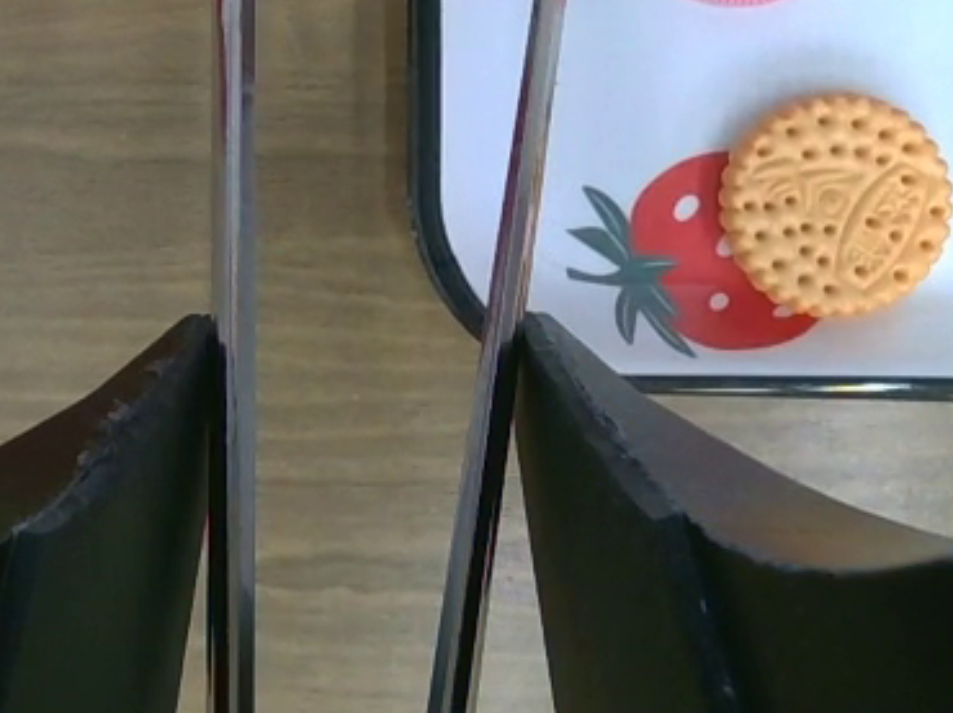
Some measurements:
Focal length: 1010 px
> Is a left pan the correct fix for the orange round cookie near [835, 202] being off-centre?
No.
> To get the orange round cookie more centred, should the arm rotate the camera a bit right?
Yes.
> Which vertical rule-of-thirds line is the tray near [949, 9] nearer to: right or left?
Right.
